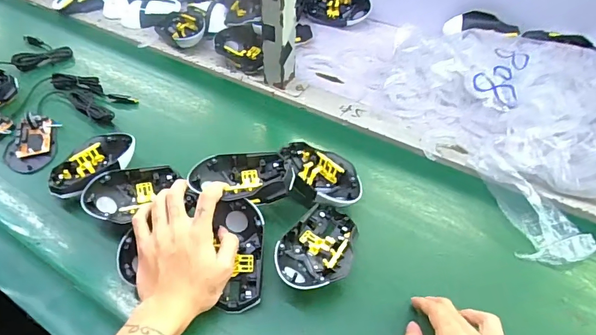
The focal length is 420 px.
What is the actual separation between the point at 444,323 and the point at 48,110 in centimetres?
61.8

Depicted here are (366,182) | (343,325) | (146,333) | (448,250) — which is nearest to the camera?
(146,333)

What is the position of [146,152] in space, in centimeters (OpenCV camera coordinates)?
(-22.8, -2.2, 60.6)

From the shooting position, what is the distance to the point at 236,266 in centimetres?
45.2

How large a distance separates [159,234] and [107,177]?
131 millimetres

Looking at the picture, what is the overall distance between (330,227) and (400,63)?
1.012 feet

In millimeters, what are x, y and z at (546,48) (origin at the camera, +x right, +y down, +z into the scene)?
(339, -162, 621)

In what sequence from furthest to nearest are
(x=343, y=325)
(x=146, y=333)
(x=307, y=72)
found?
(x=307, y=72) > (x=343, y=325) > (x=146, y=333)

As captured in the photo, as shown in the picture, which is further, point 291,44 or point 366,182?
point 291,44

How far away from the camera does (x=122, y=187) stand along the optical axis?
50.7cm

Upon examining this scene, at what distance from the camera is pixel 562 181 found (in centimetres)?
52.8

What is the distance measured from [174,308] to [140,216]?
10.9 centimetres

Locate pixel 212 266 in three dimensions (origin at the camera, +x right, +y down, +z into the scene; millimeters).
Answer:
(-86, 100, 406)

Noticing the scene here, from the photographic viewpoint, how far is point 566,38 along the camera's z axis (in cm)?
66.6

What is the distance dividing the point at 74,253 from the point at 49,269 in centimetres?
3.1

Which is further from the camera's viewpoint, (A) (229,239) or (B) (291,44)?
(B) (291,44)

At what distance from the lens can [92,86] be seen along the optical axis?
2.155 ft

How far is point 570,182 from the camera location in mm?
524

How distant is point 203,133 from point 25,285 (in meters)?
0.319

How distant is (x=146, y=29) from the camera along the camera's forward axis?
782 mm

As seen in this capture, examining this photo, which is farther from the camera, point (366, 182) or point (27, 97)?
point (27, 97)

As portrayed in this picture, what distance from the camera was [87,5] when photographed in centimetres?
82.9

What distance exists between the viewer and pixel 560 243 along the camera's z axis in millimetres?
493
